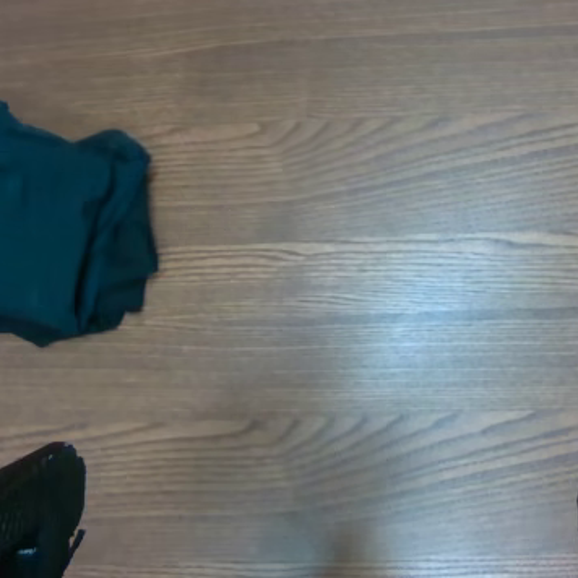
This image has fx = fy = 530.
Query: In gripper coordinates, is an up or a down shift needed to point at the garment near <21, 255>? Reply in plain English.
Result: The gripper should go down.
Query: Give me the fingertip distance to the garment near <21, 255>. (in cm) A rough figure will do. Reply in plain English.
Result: roughly 42 cm
